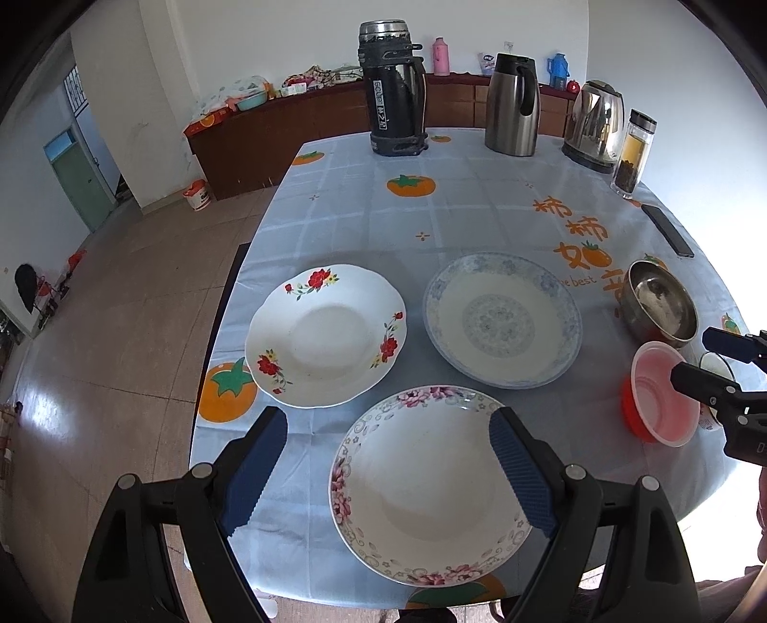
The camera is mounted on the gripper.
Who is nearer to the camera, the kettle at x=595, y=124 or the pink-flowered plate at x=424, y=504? That would be the pink-flowered plate.
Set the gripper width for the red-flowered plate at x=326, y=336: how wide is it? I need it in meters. 0.178 m or so.
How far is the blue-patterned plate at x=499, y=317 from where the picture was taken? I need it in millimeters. Its depth is about 315 mm.
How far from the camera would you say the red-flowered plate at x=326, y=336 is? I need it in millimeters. The red-flowered plate at x=326, y=336 sits about 329 mm away.
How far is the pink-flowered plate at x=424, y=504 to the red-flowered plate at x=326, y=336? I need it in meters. ~0.206 m
